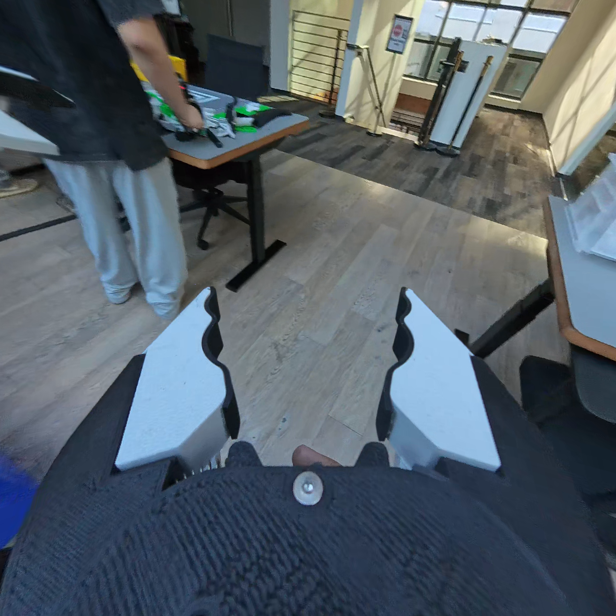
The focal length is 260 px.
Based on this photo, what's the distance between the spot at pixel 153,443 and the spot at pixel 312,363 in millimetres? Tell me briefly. Somewhere around 1255 millimetres.
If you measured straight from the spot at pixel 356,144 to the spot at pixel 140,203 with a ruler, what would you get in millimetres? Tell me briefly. 3431 millimetres
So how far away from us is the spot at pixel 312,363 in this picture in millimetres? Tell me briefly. Maybe 1290 millimetres.
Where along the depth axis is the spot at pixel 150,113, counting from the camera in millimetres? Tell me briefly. Depth: 807 millimetres.
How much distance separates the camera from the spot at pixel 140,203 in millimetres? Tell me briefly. The spot at pixel 140,203 sits about 934 millimetres away.
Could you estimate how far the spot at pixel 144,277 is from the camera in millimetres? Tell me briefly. 1195 millimetres, roughly.
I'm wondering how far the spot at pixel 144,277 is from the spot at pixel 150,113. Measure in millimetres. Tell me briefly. I'd say 660 millimetres.
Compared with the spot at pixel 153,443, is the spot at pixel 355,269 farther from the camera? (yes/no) yes
